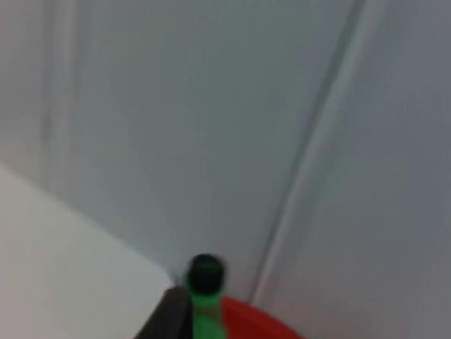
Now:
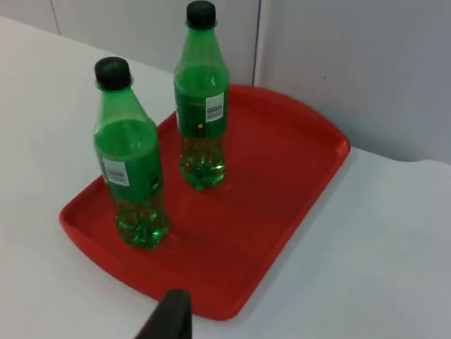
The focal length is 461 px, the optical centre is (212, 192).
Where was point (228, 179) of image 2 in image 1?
out of view
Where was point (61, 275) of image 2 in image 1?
out of view
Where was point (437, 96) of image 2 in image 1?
out of view
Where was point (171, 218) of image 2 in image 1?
out of view
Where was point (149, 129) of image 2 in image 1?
out of view
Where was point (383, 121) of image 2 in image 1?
out of view
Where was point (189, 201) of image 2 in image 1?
out of view
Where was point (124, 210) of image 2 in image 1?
out of view
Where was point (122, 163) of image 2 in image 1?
out of view
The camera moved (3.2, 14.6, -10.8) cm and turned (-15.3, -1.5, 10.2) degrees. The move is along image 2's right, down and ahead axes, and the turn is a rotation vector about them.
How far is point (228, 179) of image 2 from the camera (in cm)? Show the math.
Same point in image 1: out of view, so can't triangulate
Depth by eye ≈ 62.7 cm
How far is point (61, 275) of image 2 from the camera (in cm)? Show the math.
Same point in image 1: out of view, so can't triangulate
Depth by eye ≈ 53.2 cm
